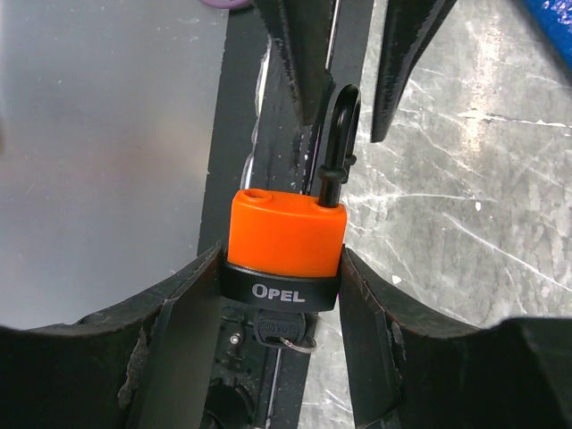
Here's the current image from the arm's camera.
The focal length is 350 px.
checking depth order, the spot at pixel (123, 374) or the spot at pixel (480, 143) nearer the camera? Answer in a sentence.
The spot at pixel (123, 374) is nearer.
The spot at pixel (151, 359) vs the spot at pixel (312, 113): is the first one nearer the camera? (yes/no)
yes
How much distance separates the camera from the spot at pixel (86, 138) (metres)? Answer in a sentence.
The depth is 0.456 m.
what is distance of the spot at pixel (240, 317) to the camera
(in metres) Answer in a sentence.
I'd estimate 0.403 m.
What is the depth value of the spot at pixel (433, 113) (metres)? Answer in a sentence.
The camera is 0.343 m from the spot at pixel (433, 113).
